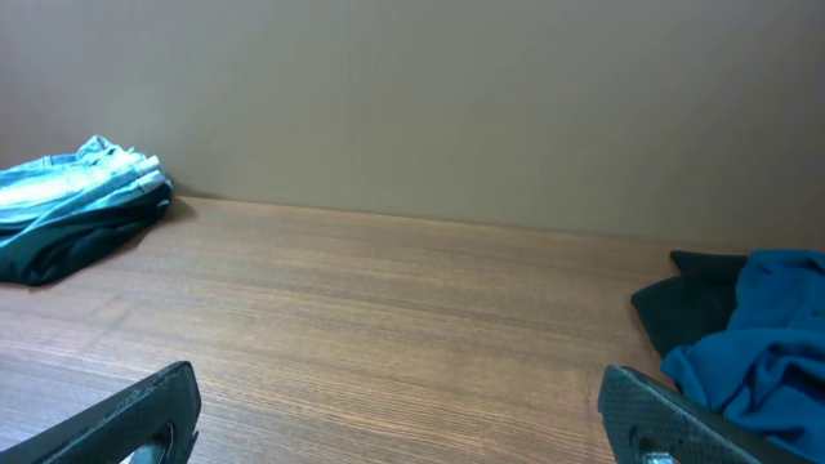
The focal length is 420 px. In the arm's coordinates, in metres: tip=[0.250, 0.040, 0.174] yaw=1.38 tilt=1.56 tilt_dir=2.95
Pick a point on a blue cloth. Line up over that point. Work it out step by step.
Blue cloth: pixel (749, 373)
Where the gripper would land: below the image
Offset right in the image ≈ 0.224 m
Offset up in the image ≈ 0.137 m
Image right, in the arm's axes = (cos(yaw), sin(yaw)) = (cos(1.38), sin(1.38)) = (0.190, 0.982)
Image up, in the arm's axes = (-sin(yaw), cos(yaw)) = (-0.982, 0.190)
Move = offset right * image right + offset up * image up = 0.224 * (0.190, 0.982) + 0.137 * (-0.982, 0.190) = (-0.092, 0.246) m
New position = tip + move = (0.250, 0.040) + (-0.092, 0.246) = (0.158, 0.286) m
Length of the move = sqrt((-0.092)^2 + 0.246^2) = 0.263 m
Lined up to begin with (within 0.02 m)? 0.263 >= 0.02, so no
